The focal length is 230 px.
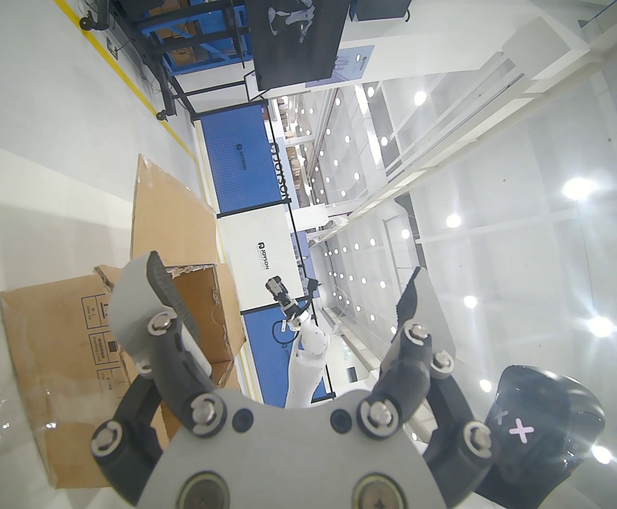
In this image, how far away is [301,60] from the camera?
6.851ft

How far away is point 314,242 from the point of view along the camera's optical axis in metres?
7.053

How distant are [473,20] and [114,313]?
4.427m

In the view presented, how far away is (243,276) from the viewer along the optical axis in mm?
3255

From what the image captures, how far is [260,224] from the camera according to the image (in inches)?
127.28

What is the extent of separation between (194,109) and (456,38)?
3.545 meters

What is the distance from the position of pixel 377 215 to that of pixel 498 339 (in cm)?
381.9

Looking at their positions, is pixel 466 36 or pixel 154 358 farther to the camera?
pixel 466 36

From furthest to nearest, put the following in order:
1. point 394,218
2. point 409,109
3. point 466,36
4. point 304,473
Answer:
point 394,218 > point 409,109 > point 466,36 > point 304,473

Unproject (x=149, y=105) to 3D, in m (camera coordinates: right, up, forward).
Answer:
(-1.321, 1.389, 1.996)

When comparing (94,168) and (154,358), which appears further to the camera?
(94,168)

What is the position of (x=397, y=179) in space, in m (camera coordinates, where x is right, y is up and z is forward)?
(2.233, 1.735, 4.969)

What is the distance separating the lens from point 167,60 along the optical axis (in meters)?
2.167

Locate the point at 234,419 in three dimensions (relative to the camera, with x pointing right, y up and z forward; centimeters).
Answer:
(-1.5, -4.0, 5.6)

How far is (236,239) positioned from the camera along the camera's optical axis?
3246 mm

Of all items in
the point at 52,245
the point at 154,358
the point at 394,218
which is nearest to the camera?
the point at 154,358

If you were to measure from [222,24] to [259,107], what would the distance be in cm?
130.7

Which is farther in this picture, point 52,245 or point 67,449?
point 52,245

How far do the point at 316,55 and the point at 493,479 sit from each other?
9.429 feet

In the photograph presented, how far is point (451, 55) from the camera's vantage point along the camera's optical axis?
294.5cm

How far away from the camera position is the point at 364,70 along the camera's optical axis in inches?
119.25

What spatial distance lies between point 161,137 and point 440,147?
14.539ft

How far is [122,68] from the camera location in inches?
64.94
